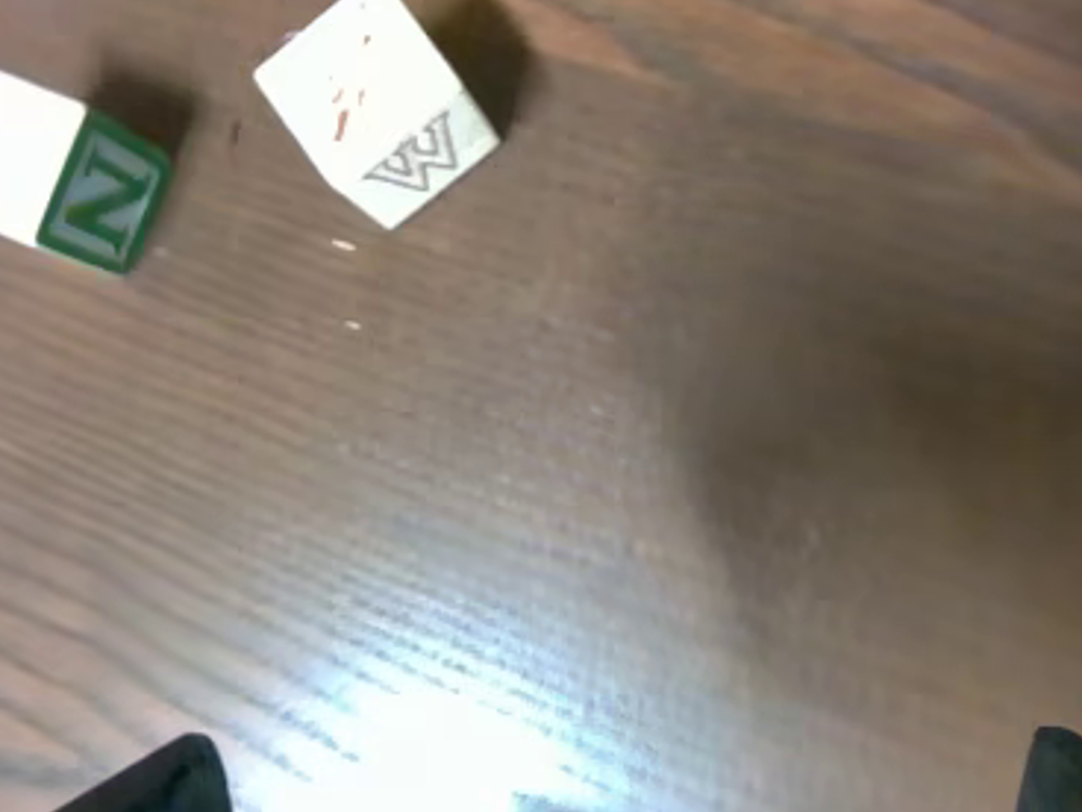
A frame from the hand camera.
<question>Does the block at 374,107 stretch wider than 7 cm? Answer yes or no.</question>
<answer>No</answer>
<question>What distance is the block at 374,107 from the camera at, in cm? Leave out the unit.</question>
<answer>17.6</answer>
